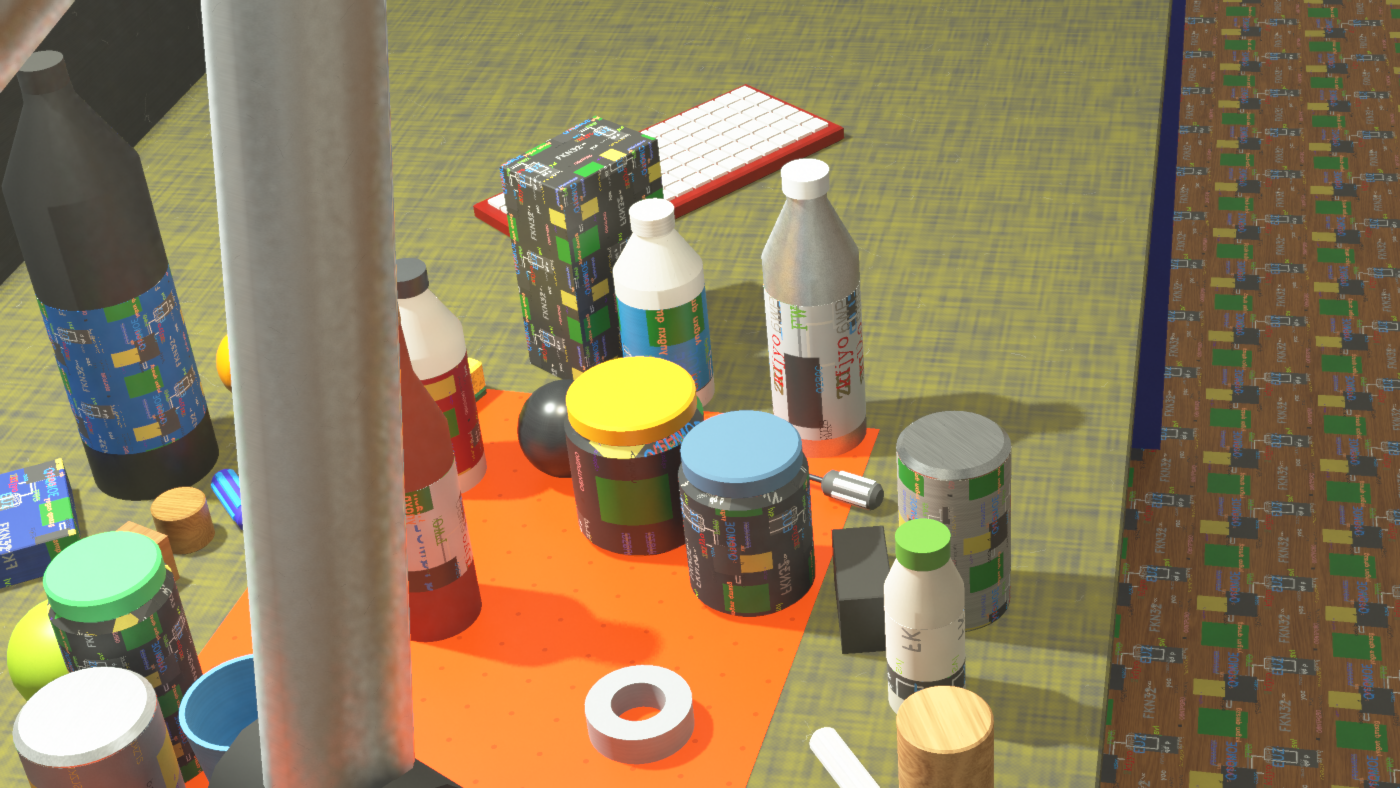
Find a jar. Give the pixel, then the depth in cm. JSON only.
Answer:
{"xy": [630, 452], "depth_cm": 123.1}

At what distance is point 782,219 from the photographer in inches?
50.33

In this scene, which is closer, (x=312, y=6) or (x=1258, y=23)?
(x=312, y=6)

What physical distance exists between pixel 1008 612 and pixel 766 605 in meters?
0.15

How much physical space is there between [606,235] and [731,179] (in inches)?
11.46

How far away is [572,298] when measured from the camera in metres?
1.40

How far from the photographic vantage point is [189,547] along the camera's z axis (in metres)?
1.32

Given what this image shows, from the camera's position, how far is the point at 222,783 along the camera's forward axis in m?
0.96

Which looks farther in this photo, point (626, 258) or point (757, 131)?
point (757, 131)

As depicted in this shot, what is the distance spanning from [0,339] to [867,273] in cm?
68.4

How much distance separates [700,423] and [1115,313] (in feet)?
1.34

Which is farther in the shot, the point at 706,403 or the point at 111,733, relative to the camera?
the point at 706,403

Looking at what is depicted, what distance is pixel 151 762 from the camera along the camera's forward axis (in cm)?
104.0

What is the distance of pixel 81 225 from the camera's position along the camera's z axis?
49.57 inches

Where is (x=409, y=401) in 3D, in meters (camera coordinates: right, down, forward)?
(-0.167, 0.004, 1.149)

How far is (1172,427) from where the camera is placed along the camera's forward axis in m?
2.73

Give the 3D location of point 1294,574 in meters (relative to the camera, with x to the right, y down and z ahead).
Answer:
(0.733, 0.223, 2.463)

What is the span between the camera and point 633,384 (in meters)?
1.26
